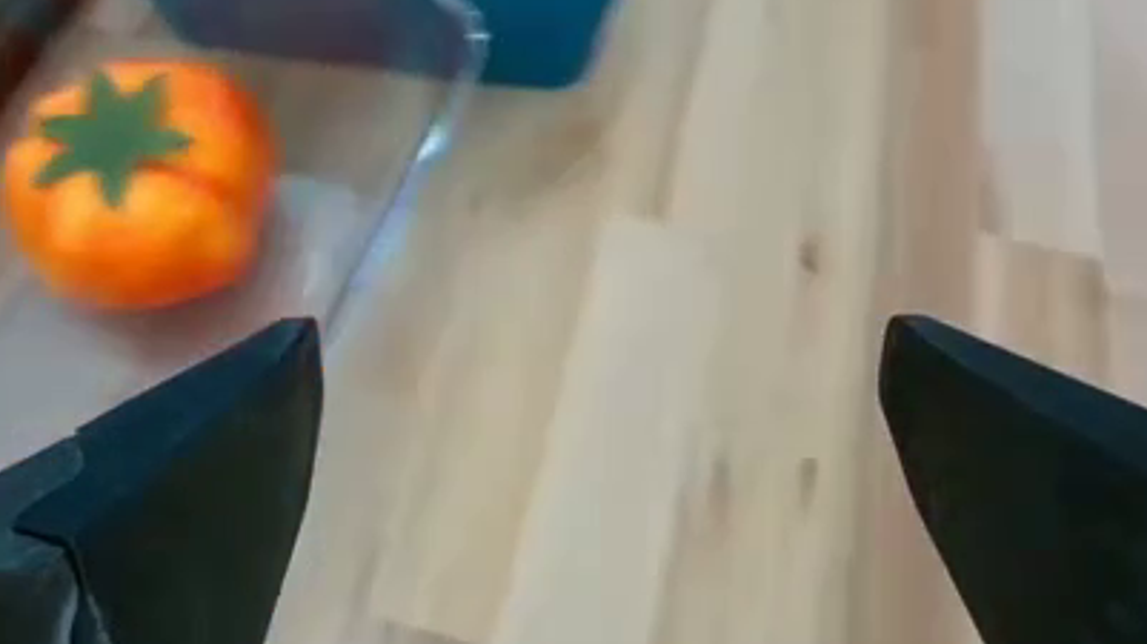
Input: Let me know whether the orange tomato exceeds 18 centimeters in width. Answer yes or no.
Output: No
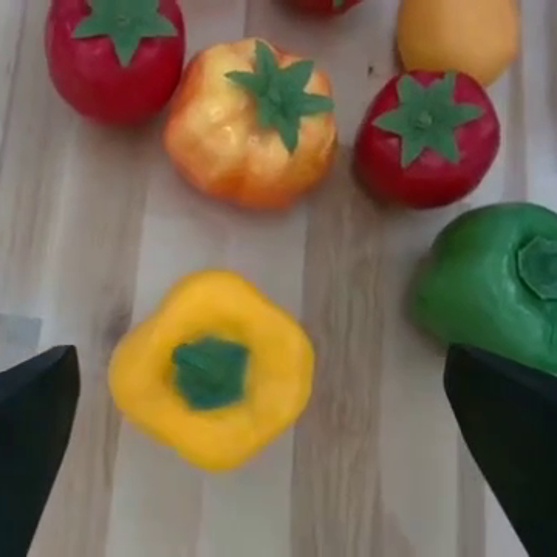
Input: Let me know whether the yellow pepper exceeds 10 centimeters in width. Answer yes or no.
Output: No
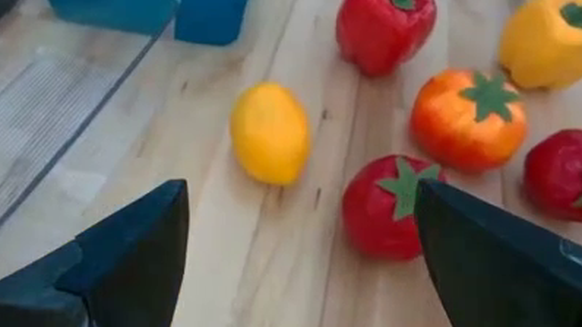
Input: Let me know whether the lemon exceeds 10 centimeters in width. Answer yes or no.
Output: No
